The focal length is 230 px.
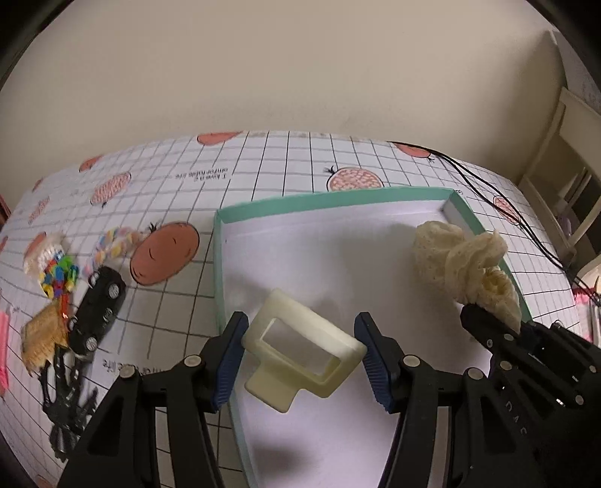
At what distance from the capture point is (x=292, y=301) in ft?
0.322

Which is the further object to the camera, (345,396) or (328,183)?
(328,183)

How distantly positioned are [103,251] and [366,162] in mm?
317

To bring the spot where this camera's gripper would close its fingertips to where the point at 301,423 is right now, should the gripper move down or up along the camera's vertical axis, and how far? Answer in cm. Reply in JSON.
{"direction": "down", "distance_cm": 6.2}

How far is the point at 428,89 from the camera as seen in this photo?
0.845 ft

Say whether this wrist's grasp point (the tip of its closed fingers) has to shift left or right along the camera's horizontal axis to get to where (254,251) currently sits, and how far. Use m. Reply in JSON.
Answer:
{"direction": "left", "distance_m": 0.035}

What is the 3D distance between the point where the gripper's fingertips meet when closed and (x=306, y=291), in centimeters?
3.2

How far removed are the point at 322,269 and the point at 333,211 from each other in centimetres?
5.2

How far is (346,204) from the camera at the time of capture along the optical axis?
0.613 ft

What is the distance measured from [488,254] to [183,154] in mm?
348

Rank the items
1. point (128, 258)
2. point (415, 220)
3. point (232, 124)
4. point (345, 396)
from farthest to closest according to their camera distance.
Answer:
point (232, 124) > point (415, 220) > point (128, 258) > point (345, 396)

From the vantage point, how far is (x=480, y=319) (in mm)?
106

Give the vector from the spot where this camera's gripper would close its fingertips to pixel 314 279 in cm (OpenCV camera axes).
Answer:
(1.1, -1.9, 3.4)

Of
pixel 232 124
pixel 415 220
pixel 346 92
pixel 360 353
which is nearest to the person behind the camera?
pixel 360 353

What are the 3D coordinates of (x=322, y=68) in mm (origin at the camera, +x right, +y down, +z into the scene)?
(34, -283, 256)

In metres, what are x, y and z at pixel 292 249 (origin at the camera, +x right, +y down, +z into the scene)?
(-0.006, -0.007, 0.178)

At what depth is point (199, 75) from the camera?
0.826 ft

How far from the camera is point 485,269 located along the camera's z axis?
0.106m

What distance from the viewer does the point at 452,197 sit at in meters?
0.198

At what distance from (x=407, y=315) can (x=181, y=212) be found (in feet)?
0.718

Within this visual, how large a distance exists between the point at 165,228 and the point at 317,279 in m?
0.149

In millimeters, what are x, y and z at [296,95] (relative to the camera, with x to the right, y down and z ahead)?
(-4, -252, 293)

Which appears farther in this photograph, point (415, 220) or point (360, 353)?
point (415, 220)

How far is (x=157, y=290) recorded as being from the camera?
0.156 m

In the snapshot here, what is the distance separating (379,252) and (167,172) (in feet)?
0.860

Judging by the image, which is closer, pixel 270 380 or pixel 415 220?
pixel 270 380

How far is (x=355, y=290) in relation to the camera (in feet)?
0.527
